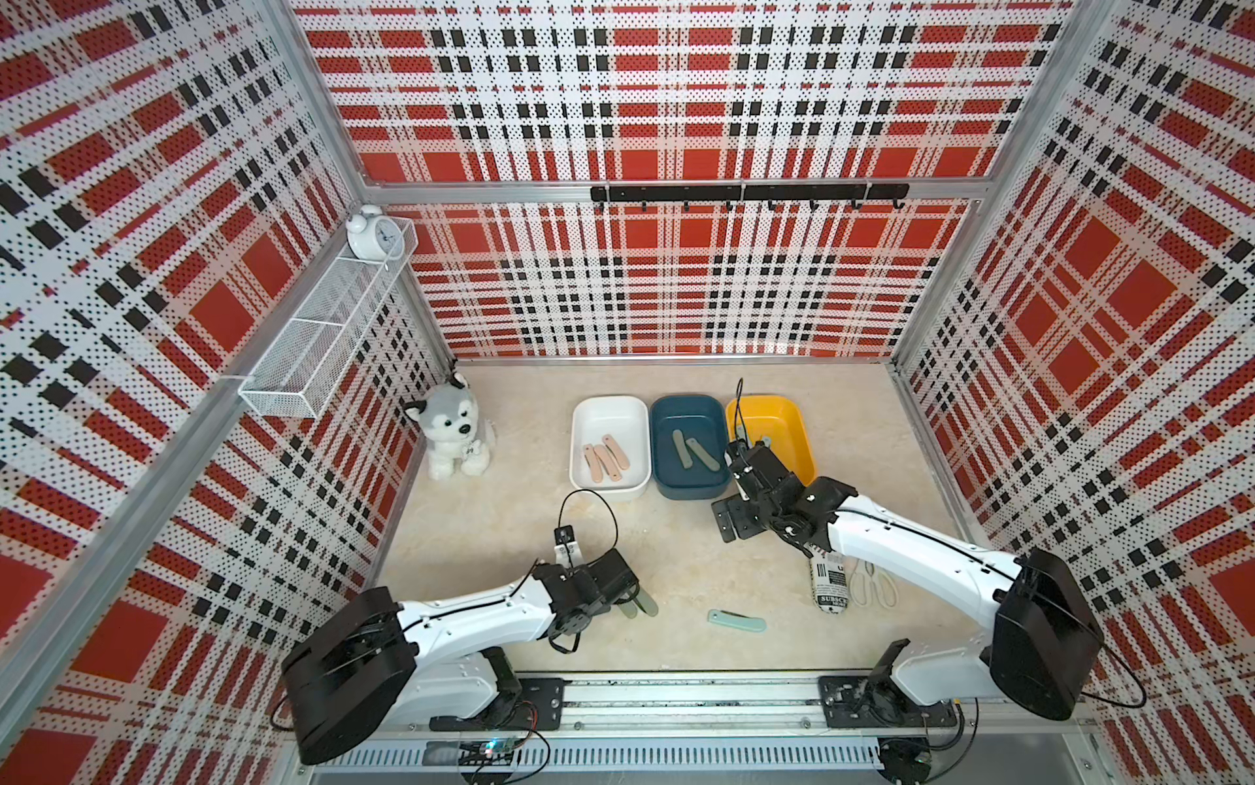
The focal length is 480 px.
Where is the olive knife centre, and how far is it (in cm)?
(678, 437), 107.6 cm
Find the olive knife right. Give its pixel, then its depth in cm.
(712, 464), 103.2 cm
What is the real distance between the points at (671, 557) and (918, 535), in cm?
49.0
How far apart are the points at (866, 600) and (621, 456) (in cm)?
54.8
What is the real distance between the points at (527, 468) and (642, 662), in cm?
45.5
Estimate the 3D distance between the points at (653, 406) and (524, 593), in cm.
56.0
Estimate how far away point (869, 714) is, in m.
0.734
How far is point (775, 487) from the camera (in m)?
0.638
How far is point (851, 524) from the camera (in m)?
0.555
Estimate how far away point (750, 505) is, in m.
0.742
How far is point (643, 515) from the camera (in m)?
0.973
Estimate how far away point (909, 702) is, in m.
0.632
